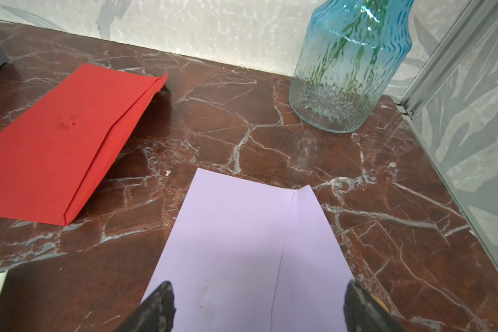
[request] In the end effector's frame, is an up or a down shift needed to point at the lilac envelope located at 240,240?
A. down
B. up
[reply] A. down
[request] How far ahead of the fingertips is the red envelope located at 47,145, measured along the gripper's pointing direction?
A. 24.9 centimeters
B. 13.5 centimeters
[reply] B. 13.5 centimeters
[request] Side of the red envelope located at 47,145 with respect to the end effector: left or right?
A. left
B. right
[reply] A. left
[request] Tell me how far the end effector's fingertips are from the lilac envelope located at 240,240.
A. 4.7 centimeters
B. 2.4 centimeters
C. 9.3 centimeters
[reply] C. 9.3 centimeters
